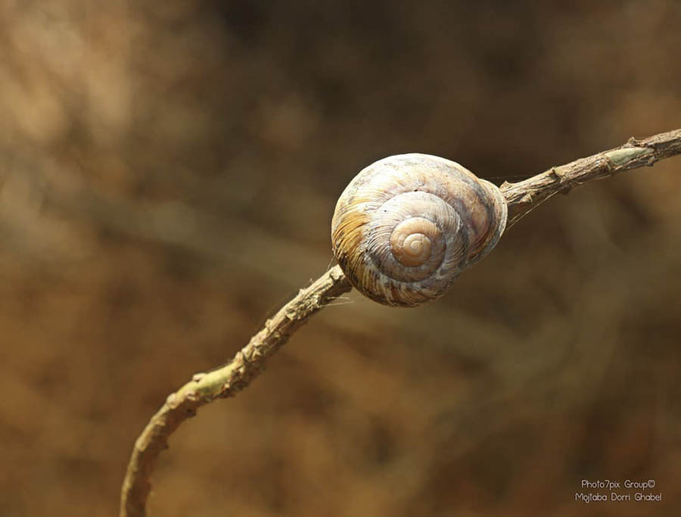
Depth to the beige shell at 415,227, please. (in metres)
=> 0.127 metres
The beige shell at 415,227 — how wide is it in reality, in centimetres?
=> 2.4 centimetres
